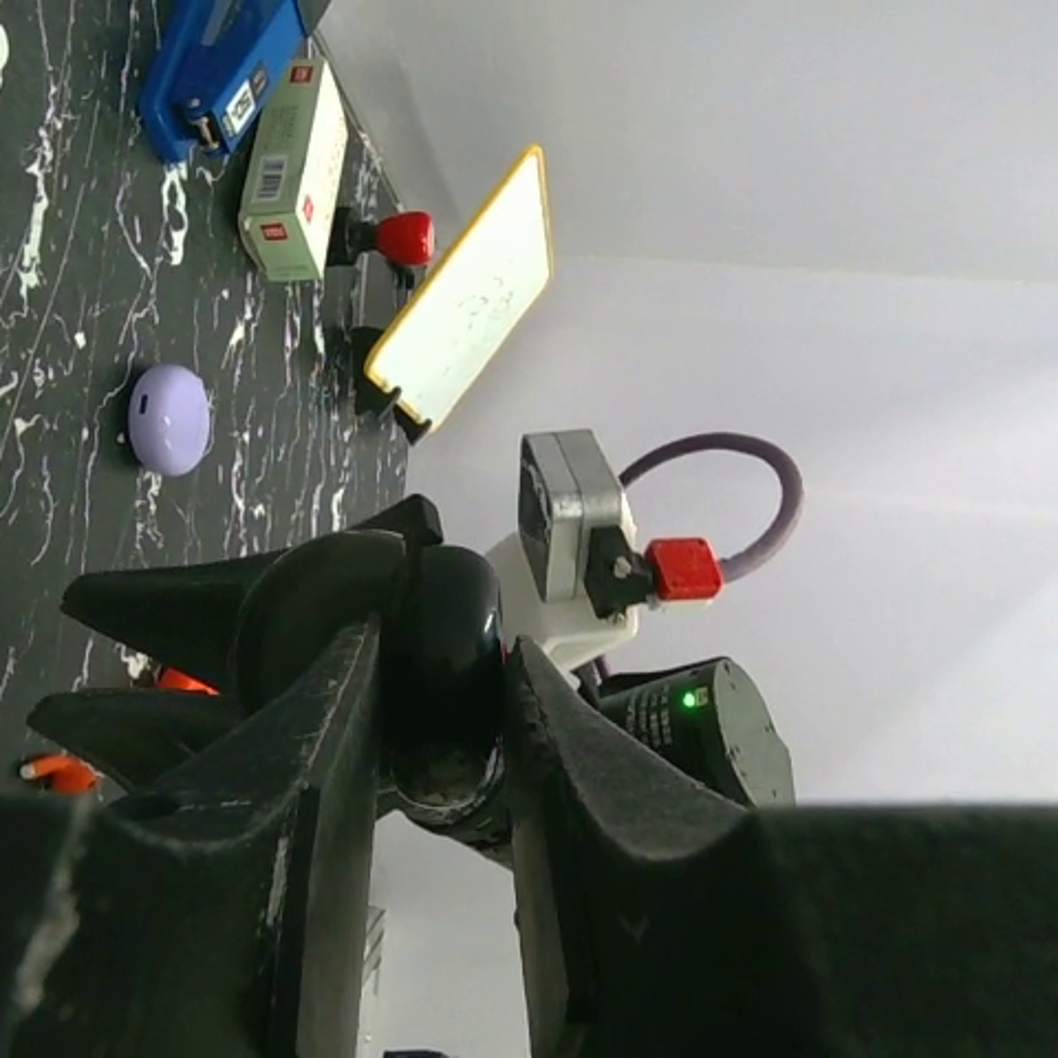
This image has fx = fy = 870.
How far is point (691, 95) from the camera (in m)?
0.65
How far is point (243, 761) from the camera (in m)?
0.09
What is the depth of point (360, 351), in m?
0.69
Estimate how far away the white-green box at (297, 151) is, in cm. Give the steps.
Real size ≈ 12.2 cm
Endpoints: (274, 278), (314, 61)
Size in pixels = √((314 − 274)² + (278 − 61)²) = 221 px
Depth = focal length × real size / size in pixels = 870 × 12.2 / 221 = 48.0 cm
